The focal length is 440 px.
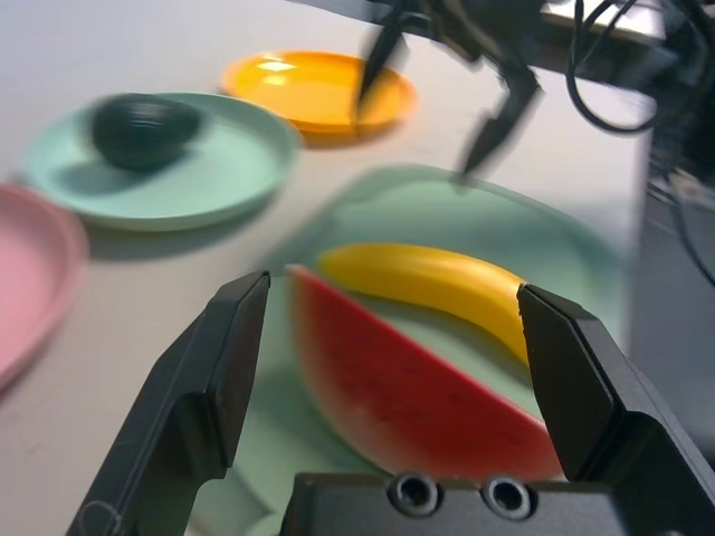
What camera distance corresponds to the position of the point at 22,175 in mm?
346

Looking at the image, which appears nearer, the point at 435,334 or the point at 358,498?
the point at 358,498

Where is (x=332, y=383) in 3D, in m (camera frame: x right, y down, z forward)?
(-0.011, 0.049, 0.191)

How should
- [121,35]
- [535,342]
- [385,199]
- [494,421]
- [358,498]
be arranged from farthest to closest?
[121,35] > [385,199] > [494,421] > [535,342] > [358,498]

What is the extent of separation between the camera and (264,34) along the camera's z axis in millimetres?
624

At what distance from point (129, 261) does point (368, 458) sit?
0.207m

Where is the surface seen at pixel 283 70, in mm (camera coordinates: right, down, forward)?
(-88, -237, 523)

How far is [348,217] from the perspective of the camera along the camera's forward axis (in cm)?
34.5

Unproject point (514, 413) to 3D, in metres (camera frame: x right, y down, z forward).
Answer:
(0.057, 0.052, 0.160)

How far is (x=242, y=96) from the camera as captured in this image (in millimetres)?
459

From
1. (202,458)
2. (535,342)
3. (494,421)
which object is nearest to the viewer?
(202,458)

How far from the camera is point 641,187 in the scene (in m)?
0.418

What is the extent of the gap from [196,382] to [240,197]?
282mm

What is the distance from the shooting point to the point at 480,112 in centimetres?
50.5

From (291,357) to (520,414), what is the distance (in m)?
0.129

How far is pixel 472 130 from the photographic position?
473 millimetres

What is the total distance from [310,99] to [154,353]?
34.0 centimetres

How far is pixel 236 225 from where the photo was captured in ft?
1.080

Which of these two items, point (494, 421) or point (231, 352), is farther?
point (494, 421)

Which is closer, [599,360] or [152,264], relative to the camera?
[599,360]

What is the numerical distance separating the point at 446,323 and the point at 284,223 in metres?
0.144

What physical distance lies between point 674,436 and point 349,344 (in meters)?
0.126

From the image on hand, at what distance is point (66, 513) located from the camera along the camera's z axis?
18.4 cm
